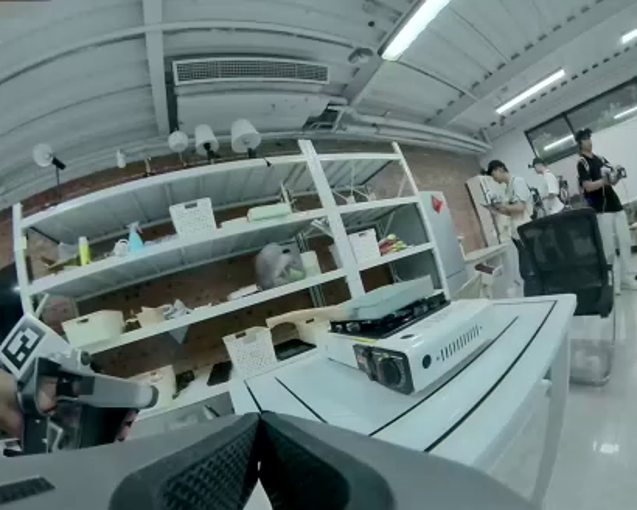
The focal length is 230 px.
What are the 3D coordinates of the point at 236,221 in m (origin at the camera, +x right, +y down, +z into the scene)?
(-0.474, -0.208, 1.340)

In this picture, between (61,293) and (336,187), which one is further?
(336,187)

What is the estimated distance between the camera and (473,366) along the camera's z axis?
36.3 centimetres

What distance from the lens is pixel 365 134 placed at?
283.7 centimetres

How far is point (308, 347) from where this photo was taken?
134.6 centimetres

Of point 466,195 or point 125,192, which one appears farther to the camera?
point 466,195

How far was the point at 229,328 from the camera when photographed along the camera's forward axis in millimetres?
1712

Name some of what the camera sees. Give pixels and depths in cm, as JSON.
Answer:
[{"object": "stove", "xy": [426, 344], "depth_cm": 33.9}]

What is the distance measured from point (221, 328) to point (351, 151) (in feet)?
8.431

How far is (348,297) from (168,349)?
5.535 feet

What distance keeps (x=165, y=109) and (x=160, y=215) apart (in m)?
0.929

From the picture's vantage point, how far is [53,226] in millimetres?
914

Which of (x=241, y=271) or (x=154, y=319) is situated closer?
(x=154, y=319)

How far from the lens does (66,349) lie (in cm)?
15.3

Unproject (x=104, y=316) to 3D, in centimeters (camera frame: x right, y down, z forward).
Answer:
(-107.8, 28.4, 85.7)

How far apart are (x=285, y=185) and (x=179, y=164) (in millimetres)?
1035

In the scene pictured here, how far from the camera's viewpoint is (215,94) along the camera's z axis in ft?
5.261

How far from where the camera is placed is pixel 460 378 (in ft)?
1.112
